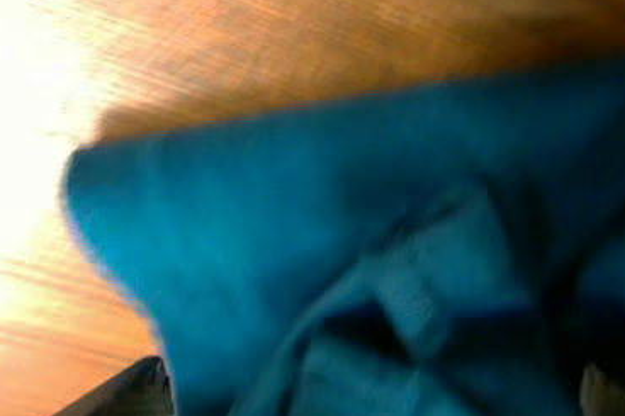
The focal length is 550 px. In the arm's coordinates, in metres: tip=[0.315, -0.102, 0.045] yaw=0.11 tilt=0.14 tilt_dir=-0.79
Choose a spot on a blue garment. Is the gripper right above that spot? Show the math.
Blue garment: pixel (493, 250)
Where the gripper would land: (359, 226)
Offset right in the picture ≈ 0.030 m
Offset up in the picture ≈ 0.000 m
Picture right, in the arm's axes = (cos(yaw), sin(yaw)) = (cos(0.11), sin(0.11)) = (0.994, 0.110)
Picture up, in the arm's axes = (-sin(yaw), cos(yaw)) = (-0.110, 0.994)
Move = offset right · picture right + offset up · picture up = 0.030 · (0.994, 0.110) + 0.000 · (-0.110, 0.994) = (0.030, 0.003) m
Goal = tip + move = (0.315, -0.102) + (0.030, 0.003) = (0.345, -0.099) m
Distance to move = √(0.030² + 0.003²) = 0.030 m
Lined up (within 0.02 m)? 0.030 ≥ 0.02, so no
